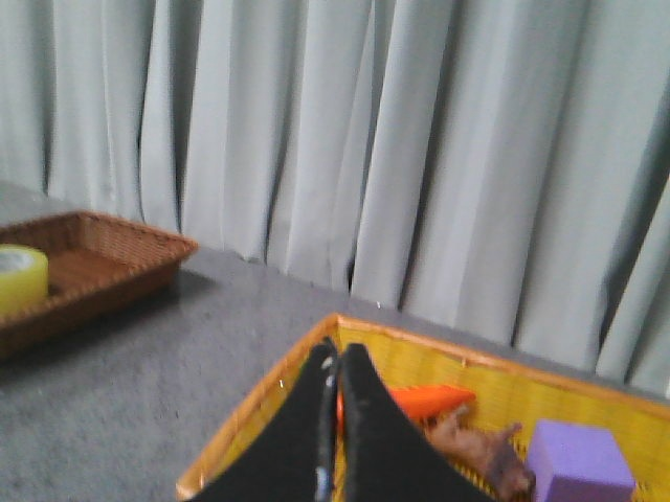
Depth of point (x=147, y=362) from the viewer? Approx. 54.7 cm.
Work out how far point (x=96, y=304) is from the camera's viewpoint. Approx. 57.4 cm.
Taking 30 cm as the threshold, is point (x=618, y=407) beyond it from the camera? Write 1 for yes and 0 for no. 1
